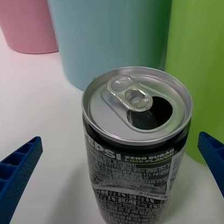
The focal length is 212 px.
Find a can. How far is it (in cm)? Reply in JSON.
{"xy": [136, 149], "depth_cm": 8.5}
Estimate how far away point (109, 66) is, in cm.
23.5
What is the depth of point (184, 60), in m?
0.155
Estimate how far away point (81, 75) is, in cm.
25.5
